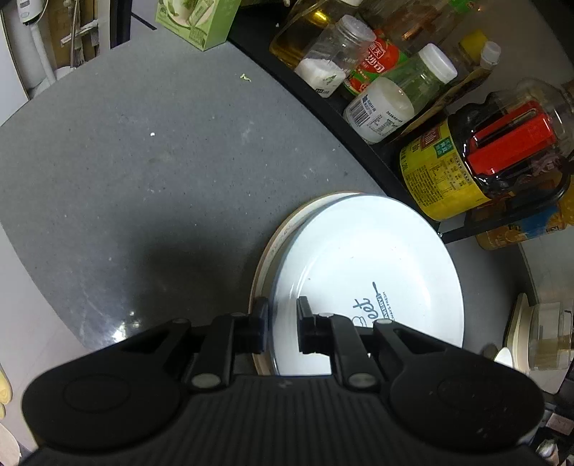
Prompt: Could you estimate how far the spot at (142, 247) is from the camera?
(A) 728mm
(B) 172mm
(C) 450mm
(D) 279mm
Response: B

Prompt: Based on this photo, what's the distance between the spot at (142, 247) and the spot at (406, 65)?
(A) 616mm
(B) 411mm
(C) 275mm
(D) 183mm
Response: C

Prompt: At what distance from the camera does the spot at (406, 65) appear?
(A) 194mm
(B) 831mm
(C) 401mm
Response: A

